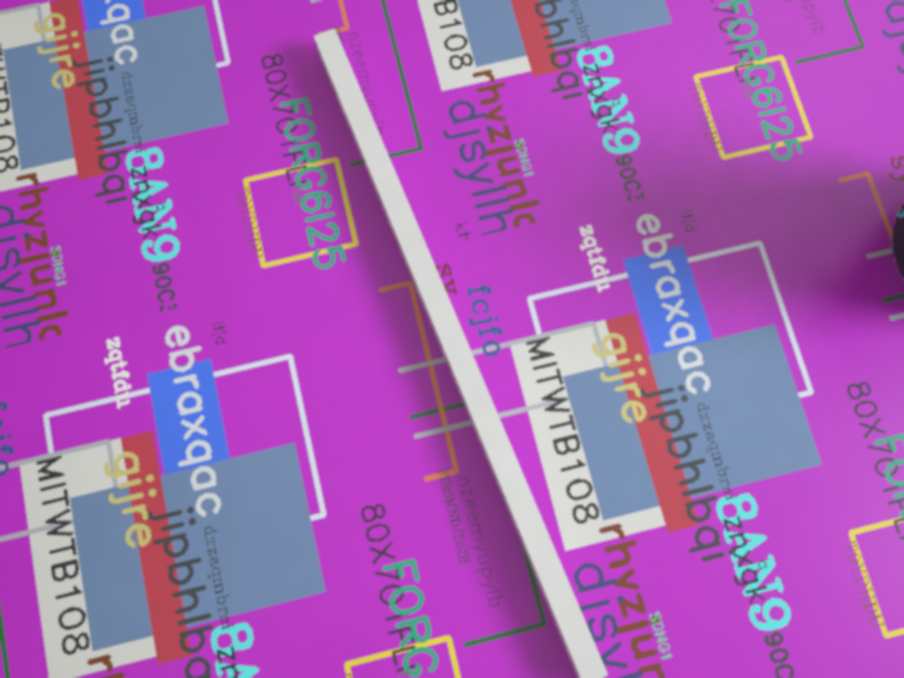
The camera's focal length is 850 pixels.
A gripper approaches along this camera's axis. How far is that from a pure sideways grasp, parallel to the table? about 78°
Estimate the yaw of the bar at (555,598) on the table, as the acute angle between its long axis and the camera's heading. about 22°
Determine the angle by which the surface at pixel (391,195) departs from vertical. about 89°
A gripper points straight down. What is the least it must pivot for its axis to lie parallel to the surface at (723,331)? about 90°
